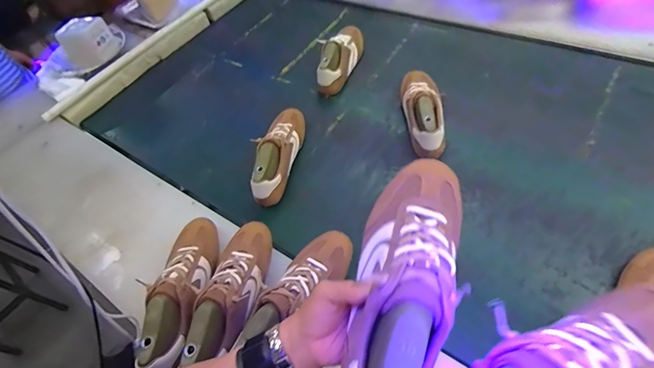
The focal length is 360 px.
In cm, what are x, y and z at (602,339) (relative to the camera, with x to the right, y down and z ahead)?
(21.5, 12.1, 27.7)

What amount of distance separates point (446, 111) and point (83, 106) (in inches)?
42.12

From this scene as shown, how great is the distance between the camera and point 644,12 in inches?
33.43

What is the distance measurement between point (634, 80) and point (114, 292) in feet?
4.14

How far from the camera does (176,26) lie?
1233mm

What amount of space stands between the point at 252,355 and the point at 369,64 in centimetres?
89.0

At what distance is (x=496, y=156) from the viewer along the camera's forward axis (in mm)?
786

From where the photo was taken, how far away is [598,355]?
0.881 ft

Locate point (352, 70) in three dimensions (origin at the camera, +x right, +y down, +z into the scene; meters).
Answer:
(0.074, -0.331, 1.031)

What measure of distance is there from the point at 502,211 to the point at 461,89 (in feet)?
1.17

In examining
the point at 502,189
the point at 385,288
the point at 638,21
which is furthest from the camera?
the point at 638,21

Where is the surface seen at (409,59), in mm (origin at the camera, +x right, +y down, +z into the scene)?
(232, -349, 990)

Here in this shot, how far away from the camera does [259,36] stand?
126.6cm

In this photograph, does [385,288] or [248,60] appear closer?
[385,288]

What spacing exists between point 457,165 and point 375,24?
0.65 meters

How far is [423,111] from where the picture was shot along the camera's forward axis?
2.533 feet

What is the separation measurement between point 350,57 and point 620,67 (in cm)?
68.5

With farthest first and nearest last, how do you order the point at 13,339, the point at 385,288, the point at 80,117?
1. the point at 13,339
2. the point at 80,117
3. the point at 385,288

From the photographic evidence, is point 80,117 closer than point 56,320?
Yes

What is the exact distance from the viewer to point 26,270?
169.4cm

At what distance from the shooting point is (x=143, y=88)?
3.843 ft

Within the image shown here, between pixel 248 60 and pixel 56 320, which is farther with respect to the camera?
pixel 56 320

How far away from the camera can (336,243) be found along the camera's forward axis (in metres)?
0.61
